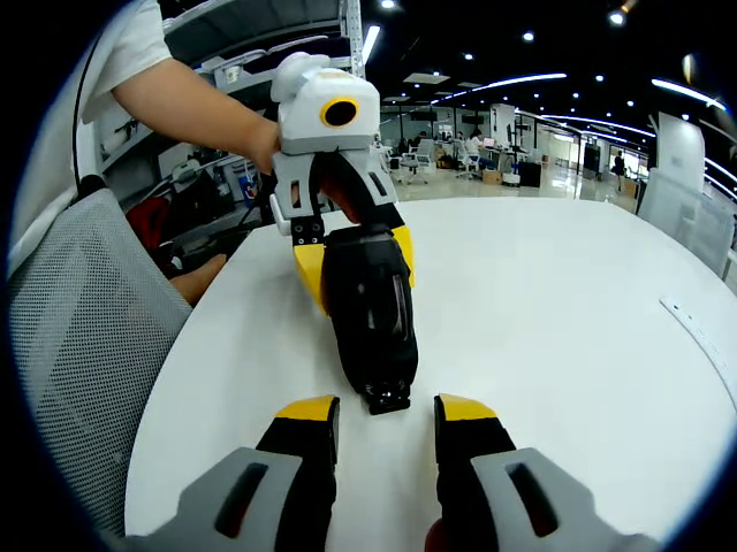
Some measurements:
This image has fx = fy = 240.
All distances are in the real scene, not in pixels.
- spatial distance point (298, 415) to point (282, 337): 11 centimetres.
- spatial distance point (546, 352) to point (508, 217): 32 centimetres.
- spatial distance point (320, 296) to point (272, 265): 19 centimetres.
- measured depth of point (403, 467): 10 centimetres.
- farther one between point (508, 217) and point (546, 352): Point (508, 217).
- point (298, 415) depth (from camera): 9 centimetres.
